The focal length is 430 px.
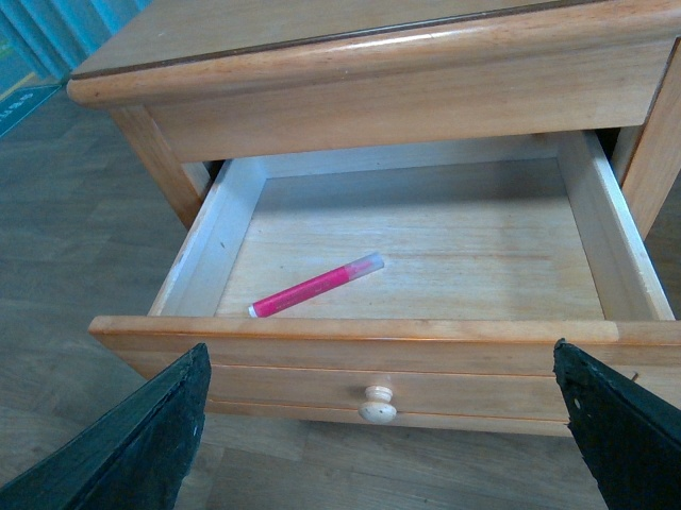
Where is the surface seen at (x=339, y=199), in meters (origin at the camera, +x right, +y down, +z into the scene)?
(-0.001, -0.067, 0.468)

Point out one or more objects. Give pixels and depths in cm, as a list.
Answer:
- open drawer [448,330]: 22.6 cm
- pink marker [317,285]: 39.1 cm
- round knob [377,402]: 27.4 cm

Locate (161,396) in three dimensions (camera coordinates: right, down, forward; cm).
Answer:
(-3.3, 2.5, 7.8)

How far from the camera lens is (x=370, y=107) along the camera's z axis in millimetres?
302

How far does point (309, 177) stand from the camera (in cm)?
50.3

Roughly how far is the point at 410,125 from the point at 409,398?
0.637 feet

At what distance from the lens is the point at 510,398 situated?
0.870 ft

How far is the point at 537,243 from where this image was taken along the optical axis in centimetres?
37.8

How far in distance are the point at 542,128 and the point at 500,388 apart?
0.185m

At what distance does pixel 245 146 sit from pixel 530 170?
28.8 centimetres

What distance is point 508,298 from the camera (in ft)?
1.152

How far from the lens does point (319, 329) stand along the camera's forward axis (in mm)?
242

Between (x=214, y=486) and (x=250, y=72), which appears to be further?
(x=214, y=486)

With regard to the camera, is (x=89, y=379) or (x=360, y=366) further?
(x=89, y=379)

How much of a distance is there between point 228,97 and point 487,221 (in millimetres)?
257

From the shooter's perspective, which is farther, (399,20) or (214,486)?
(214,486)

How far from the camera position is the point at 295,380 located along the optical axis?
287 mm

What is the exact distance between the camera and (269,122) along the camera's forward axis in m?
0.323
